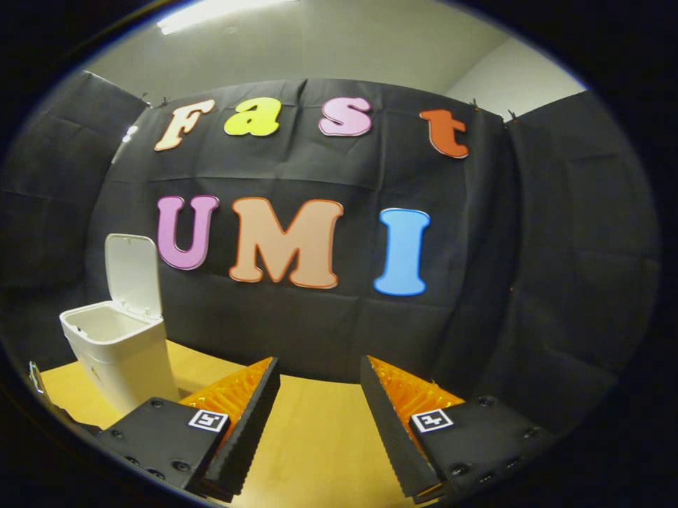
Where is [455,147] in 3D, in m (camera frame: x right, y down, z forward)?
(0.461, -0.482, 0.744)

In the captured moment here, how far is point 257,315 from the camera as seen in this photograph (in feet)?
2.138

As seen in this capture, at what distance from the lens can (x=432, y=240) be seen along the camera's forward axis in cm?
67.9

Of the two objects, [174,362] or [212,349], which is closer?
[174,362]

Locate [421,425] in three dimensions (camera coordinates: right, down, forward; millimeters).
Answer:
(32, 68, 57)

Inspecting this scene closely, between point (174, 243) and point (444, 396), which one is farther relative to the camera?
point (174, 243)

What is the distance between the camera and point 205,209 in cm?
68.9

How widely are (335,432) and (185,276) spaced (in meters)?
0.709

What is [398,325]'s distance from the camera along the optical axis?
646 mm

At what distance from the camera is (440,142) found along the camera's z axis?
74.4 centimetres

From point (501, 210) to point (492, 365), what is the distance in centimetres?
66.0

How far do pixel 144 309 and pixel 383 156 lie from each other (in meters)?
0.827

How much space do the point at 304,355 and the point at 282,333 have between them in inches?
4.12

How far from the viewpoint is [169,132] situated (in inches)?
29.06

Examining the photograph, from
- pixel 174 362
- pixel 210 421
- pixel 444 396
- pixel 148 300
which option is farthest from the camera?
pixel 174 362

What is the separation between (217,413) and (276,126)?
94.4 centimetres

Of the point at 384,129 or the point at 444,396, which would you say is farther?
the point at 384,129

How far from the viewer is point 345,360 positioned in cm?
63.9

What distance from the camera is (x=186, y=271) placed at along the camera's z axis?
0.667 meters

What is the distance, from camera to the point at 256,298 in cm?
65.6

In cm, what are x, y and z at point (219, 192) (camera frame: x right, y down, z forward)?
(-40.0, -24.9, 69.6)

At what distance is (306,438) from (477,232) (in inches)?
32.62

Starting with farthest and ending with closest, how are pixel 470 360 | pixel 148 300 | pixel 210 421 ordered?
pixel 470 360
pixel 148 300
pixel 210 421
